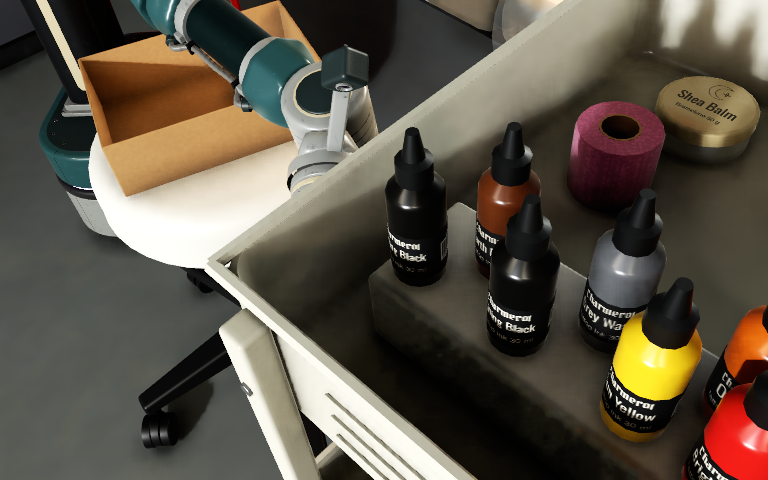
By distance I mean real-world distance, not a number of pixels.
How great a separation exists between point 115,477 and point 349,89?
0.862m

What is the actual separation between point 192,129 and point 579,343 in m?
0.526

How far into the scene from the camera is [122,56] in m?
0.840

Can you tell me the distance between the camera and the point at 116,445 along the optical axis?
3.666 feet

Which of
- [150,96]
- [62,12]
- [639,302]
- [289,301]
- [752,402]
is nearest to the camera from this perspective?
[752,402]

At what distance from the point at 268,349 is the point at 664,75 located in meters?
0.394

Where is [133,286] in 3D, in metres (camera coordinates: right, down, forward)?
(-0.473, 0.088, 1.332)

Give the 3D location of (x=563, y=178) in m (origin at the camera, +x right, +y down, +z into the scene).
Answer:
(0.122, -0.042, 0.480)

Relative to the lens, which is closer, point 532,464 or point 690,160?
point 532,464

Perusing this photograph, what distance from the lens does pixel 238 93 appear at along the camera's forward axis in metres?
0.599

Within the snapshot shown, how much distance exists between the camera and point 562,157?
494 mm

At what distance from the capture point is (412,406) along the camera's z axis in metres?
0.376

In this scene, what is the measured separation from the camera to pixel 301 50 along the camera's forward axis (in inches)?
22.44

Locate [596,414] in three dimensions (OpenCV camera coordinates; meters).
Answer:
(0.093, 0.077, 0.309)

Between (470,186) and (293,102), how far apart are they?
158mm

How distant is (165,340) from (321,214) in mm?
964

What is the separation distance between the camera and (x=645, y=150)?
42.0 centimetres

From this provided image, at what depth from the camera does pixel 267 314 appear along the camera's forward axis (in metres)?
0.306

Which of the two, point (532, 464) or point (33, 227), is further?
point (33, 227)

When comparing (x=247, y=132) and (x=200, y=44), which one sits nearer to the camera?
(x=200, y=44)

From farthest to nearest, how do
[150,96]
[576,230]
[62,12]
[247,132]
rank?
[62,12] > [150,96] > [247,132] > [576,230]

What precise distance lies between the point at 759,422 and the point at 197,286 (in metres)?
1.148

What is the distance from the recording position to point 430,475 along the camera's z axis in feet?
0.914
